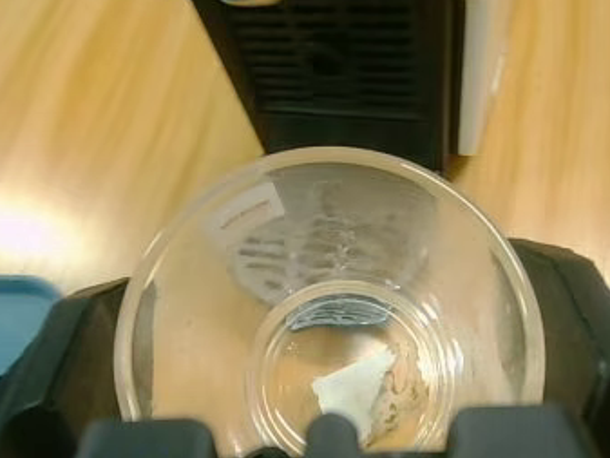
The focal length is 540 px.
Prompt: Please identify which of the spot at pixel (x=571, y=96) and the spot at pixel (x=60, y=107) is nearest the camera.
Response: the spot at pixel (x=571, y=96)

Prompt: How far off is the spot at pixel (x=84, y=185) from whoever took this picture?
Response: 314 mm

Prompt: From where the camera stands, is the spot at pixel (x=100, y=89) or the spot at pixel (x=250, y=143) closer?
Response: the spot at pixel (x=250, y=143)

Prompt: which is nearer, the spot at pixel (x=326, y=33) or the spot at pixel (x=44, y=259)
Response: the spot at pixel (x=326, y=33)

